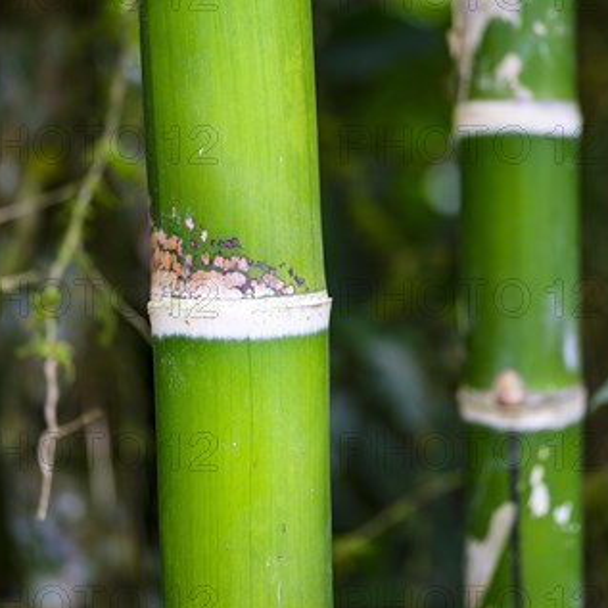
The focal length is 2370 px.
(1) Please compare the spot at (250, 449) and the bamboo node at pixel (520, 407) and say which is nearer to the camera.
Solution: The spot at (250, 449) is closest.
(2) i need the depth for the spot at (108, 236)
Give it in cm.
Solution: 178.2 cm or so.
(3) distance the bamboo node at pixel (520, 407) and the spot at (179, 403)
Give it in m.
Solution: Roughly 0.289 m in a straight line.
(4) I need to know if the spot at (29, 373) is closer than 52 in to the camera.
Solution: no
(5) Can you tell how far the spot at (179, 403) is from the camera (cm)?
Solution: That's 117.9 cm.
